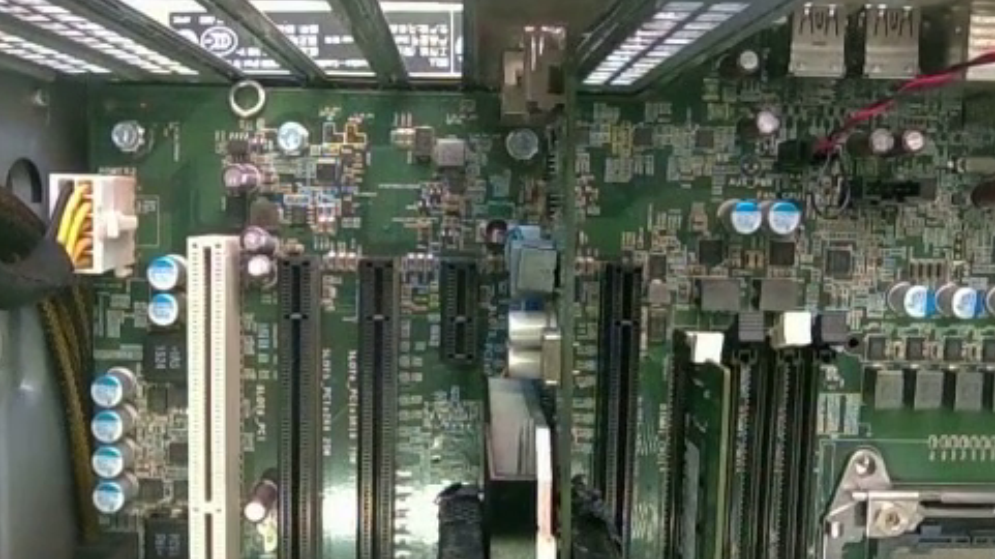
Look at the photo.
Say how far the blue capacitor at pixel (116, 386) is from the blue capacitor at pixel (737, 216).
Approx. 0.161 metres.
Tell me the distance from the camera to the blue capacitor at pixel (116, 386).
Approx. 0.204 metres.
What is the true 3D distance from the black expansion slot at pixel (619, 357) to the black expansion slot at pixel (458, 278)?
Approx. 0.046 metres.
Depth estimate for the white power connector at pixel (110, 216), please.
Approx. 0.190 metres.
